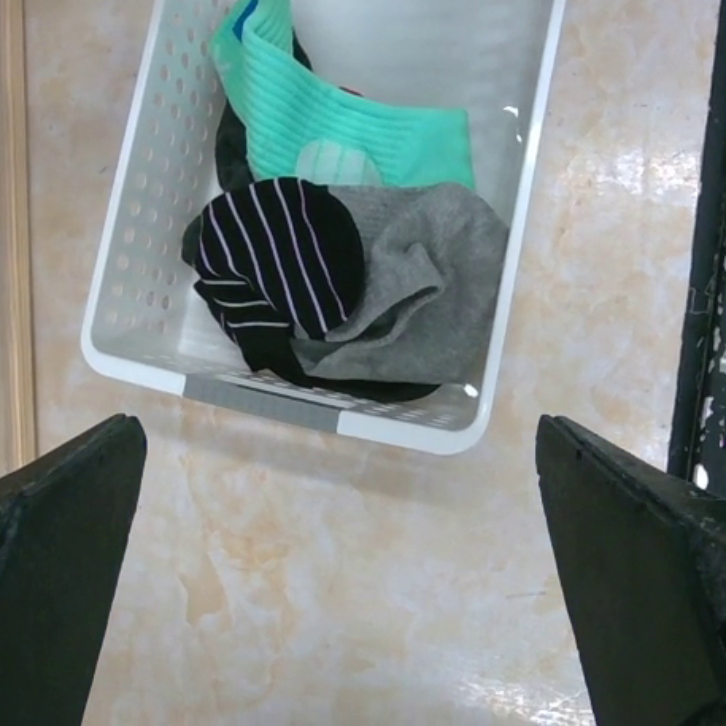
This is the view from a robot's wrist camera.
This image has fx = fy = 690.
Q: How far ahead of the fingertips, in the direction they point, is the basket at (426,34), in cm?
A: That'd be 31.2cm.
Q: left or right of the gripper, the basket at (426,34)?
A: That's right.
